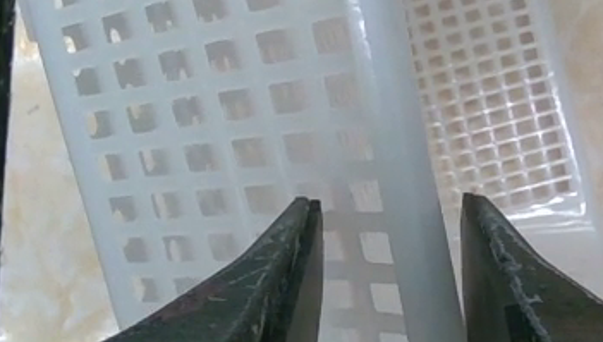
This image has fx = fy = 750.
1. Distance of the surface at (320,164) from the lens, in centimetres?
15.1 cm
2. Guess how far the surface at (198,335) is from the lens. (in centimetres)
8.4 cm
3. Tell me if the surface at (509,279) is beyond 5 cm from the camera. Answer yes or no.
yes
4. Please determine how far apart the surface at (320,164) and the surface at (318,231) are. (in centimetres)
2.3 cm
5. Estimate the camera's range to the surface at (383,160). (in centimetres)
13.6 cm
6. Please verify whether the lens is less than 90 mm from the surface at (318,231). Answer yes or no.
no
